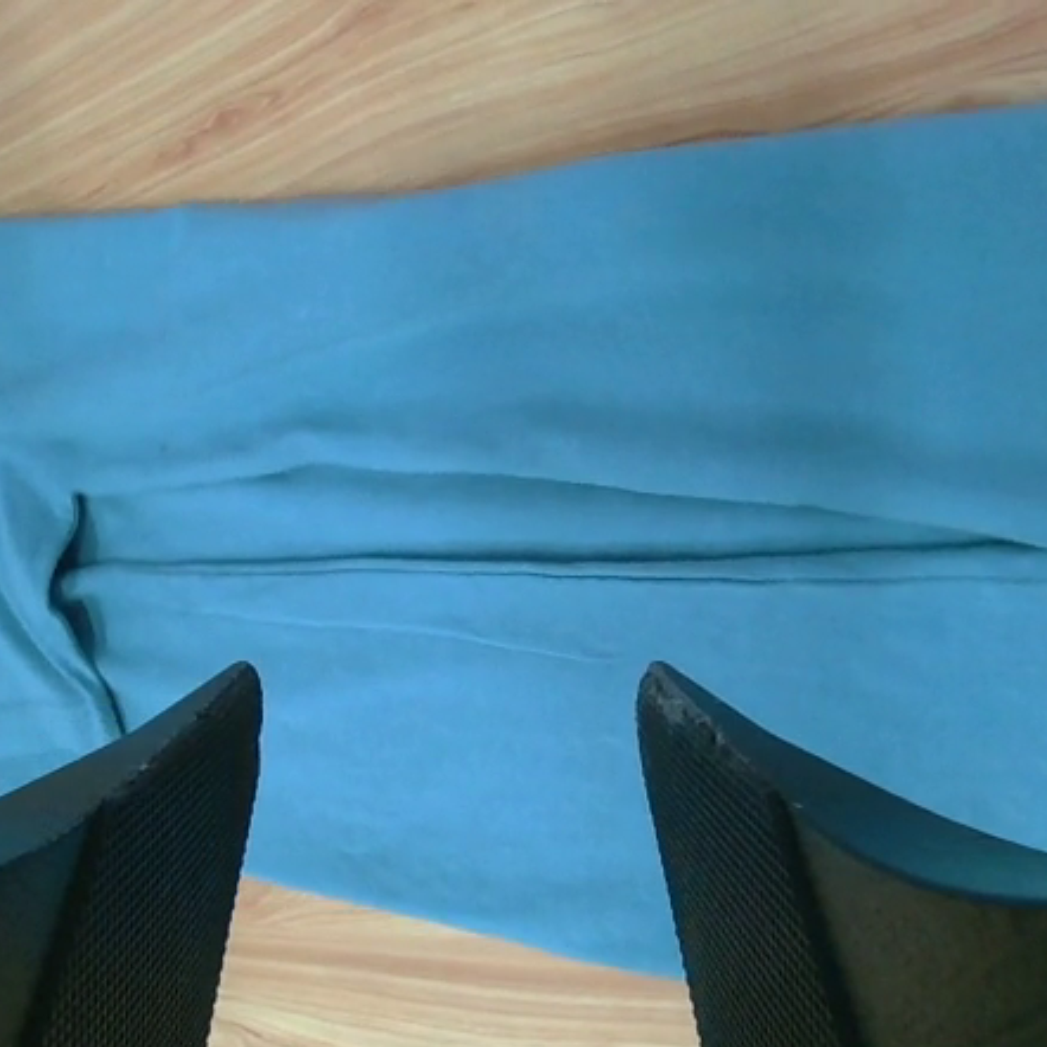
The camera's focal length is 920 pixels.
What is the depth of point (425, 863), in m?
0.338
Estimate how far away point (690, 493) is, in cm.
26.7
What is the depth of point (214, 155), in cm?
31.2
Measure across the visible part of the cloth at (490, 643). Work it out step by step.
True size: about 25.3 cm
Edges: (449, 192), (518, 938)
Apparent size = sqrt((518 - 449)^2 + (938 - 192)^2) = 749 px
